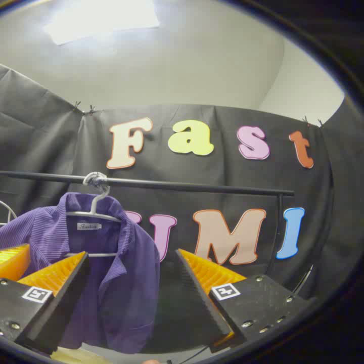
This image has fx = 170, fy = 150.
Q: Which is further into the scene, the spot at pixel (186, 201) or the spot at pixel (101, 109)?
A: The spot at pixel (101, 109) lies farther out.
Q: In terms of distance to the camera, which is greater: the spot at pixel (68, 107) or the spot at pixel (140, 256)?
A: Looks like the spot at pixel (68, 107).
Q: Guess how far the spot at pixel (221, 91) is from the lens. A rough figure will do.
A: Close to 952 mm.
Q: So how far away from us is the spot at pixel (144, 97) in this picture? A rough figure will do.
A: 1002 mm or so.
